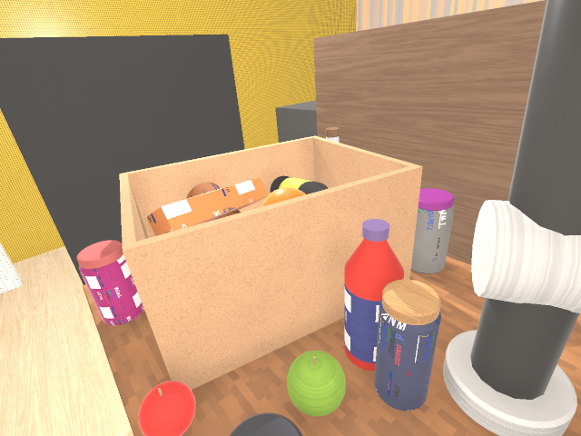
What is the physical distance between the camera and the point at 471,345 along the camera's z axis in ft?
1.275

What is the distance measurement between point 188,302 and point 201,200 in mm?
145

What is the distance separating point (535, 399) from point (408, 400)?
0.127 metres

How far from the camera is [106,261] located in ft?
1.533

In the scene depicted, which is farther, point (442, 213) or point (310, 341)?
point (442, 213)

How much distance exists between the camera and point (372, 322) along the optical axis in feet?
1.212

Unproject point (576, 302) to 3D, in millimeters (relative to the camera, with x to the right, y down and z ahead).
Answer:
(234, 69, 253)

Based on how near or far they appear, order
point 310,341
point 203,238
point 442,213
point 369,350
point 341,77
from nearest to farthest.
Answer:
point 203,238 < point 369,350 < point 310,341 < point 442,213 < point 341,77

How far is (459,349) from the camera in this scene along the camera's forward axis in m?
0.385

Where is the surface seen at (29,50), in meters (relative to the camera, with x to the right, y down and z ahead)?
(-0.584, -0.374, 0.692)

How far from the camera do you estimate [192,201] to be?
16.55 inches

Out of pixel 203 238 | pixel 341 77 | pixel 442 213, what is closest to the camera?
pixel 203 238

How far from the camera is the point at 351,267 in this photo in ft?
1.197

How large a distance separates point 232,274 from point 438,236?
0.365 meters

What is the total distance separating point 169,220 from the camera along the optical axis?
38.6 centimetres

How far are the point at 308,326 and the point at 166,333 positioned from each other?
202mm

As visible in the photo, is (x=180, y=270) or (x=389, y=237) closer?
(x=180, y=270)

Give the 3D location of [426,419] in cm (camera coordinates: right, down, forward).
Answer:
(15.3, 22.6, 34.8)

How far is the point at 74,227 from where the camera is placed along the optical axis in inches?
33.54

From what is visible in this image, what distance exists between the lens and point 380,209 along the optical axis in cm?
44.3

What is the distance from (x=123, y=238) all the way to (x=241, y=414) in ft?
0.810

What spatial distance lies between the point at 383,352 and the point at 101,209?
33.72 inches
